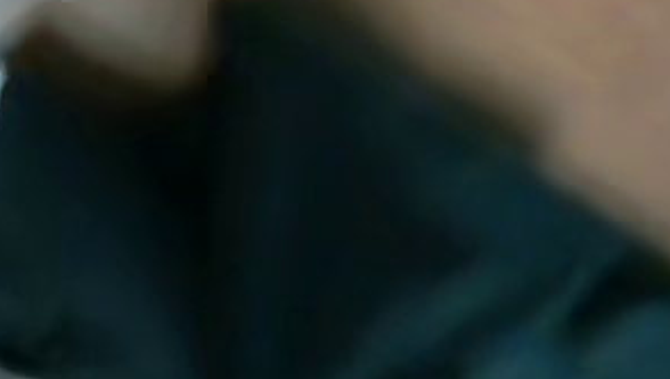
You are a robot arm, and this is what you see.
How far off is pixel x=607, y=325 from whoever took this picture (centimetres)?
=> 34.9
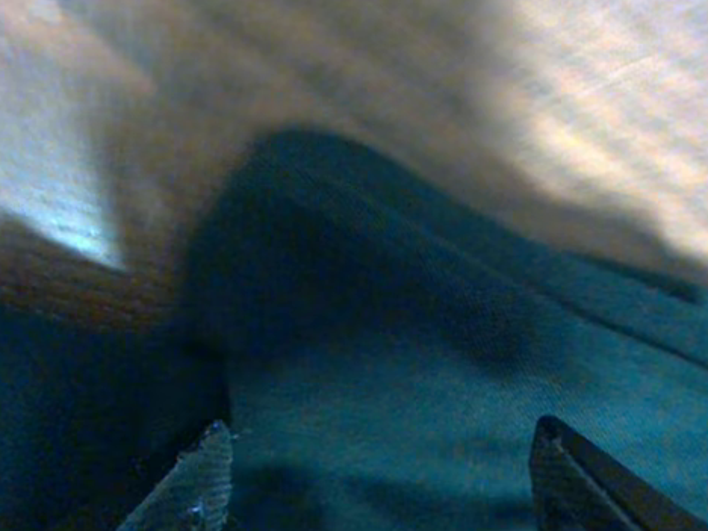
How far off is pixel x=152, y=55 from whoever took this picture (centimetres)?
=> 11.2
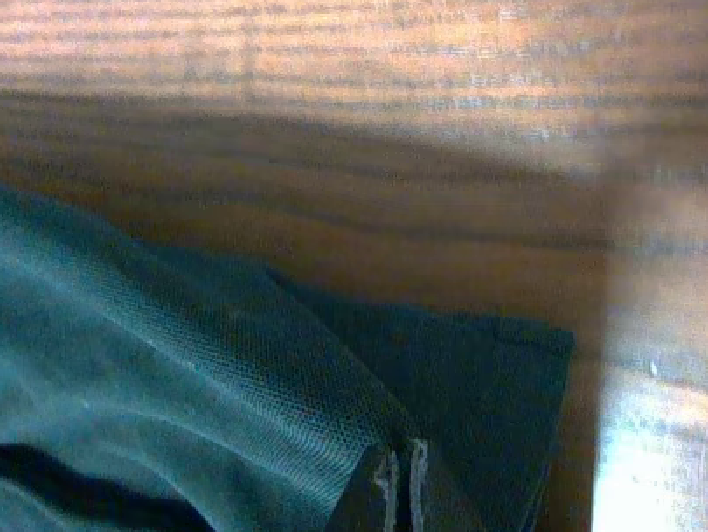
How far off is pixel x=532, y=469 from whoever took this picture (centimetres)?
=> 15.1
